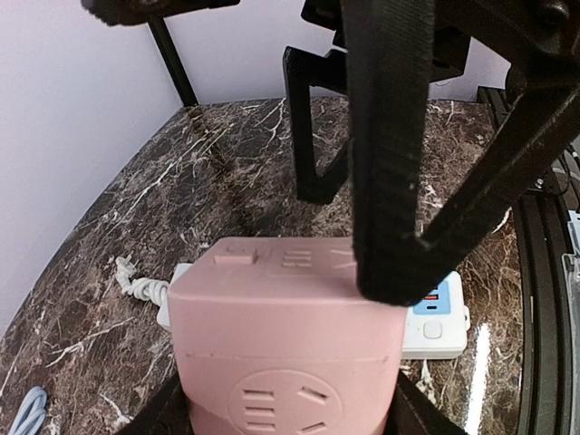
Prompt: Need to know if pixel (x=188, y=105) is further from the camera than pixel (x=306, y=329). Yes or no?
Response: Yes

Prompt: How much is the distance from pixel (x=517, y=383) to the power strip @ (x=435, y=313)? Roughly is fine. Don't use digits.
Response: Eleven centimetres

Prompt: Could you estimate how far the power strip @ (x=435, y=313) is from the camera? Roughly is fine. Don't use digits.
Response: Twenty-three centimetres

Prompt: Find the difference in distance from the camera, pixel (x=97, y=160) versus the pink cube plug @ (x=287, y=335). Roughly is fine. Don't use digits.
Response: Fifty-one centimetres

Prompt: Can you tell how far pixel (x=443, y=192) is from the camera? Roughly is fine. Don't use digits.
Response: Thirty-six centimetres

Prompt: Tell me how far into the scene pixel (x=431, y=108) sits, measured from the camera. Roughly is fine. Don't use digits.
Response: Forty-nine centimetres

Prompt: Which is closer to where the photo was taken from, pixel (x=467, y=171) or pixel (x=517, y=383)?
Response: Pixel (x=517, y=383)

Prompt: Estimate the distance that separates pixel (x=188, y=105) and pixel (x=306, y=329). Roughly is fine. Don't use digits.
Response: Eighty-five centimetres

